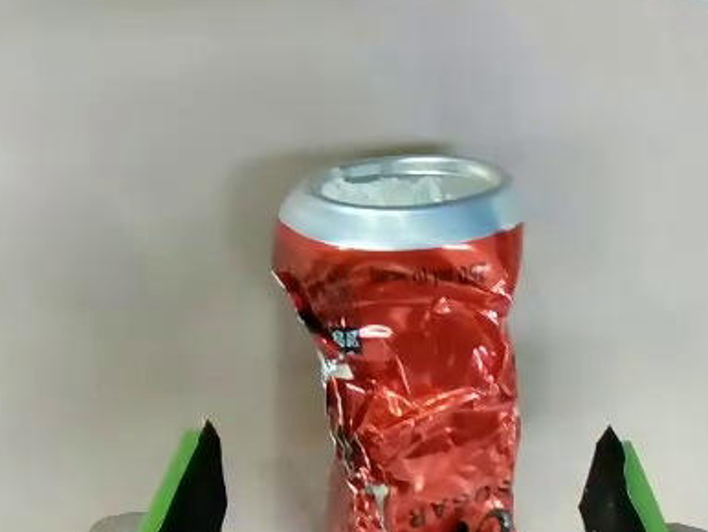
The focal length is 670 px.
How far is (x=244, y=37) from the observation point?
0.487 feet

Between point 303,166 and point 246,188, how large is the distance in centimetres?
1.5

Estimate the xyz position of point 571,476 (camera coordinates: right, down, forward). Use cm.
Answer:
(6.8, 6.5, 19.3)

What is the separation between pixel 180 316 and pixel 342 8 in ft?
0.278

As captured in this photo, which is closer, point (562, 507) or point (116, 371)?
point (116, 371)

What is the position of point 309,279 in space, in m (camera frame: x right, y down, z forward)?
(-0.009, 0.003, 0.128)

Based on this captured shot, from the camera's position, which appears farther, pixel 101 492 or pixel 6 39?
pixel 101 492

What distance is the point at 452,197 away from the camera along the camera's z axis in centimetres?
12.7

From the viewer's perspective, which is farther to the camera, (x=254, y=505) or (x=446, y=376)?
(x=254, y=505)

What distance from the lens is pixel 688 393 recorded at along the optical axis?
0.194 meters

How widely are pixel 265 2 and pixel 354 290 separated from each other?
73 millimetres

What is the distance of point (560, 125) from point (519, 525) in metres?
0.122

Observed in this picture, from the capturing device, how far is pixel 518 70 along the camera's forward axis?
0.528 feet

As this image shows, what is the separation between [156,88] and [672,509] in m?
0.211

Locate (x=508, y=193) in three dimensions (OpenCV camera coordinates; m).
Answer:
(0.031, -0.015, 0.131)

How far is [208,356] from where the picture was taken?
6.48 inches

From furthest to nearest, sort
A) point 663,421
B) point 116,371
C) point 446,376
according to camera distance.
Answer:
point 663,421, point 116,371, point 446,376

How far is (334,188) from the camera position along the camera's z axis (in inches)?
5.21

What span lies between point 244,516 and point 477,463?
0.076m

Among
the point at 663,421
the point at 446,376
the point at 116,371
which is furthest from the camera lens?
the point at 663,421

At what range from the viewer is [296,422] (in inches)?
6.80

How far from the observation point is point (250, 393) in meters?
0.169

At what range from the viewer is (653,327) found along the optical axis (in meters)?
0.185
